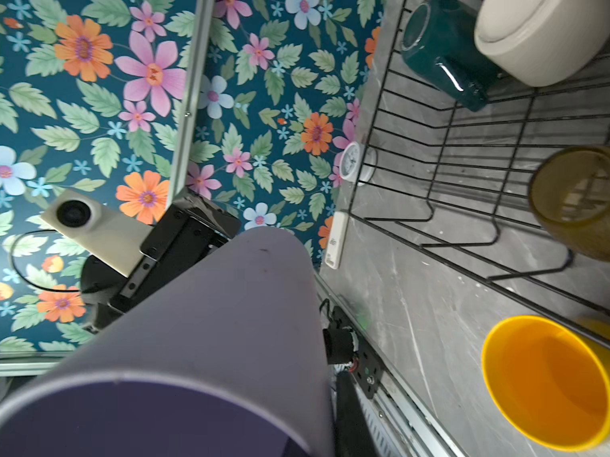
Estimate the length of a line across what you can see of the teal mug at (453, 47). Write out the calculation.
Physical size ~ 12.4 cm
Edges: (409, 18), (497, 77)
Size in the image = sqrt((497 - 409)**2 + (77 - 18)**2) = 106 px
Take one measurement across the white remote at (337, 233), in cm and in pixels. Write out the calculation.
Physical size ~ 13.3 cm
Edges: (330, 266), (342, 211)
Size in the image = sqrt((342 - 330)**2 + (266 - 211)**2) = 56 px
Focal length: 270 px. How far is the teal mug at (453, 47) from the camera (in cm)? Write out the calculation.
Depth = focal length * physical size / size in the image = 270 * 12.4 / 106 = 31.6 cm
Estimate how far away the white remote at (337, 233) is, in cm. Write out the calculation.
Depth = focal length * physical size / size in the image = 270 * 13.3 / 56 = 64.1 cm
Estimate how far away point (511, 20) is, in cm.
23.8
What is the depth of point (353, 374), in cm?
52.6
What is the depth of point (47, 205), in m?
0.566
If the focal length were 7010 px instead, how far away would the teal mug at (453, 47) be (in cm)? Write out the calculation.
Depth = focal length * physical size / size in the image = 7010 * 12.4 / 106 = 820.0 cm
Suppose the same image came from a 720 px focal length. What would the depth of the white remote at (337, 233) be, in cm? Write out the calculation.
Depth = focal length * physical size / size in the image = 720 * 13.3 / 56 = 171.0 cm
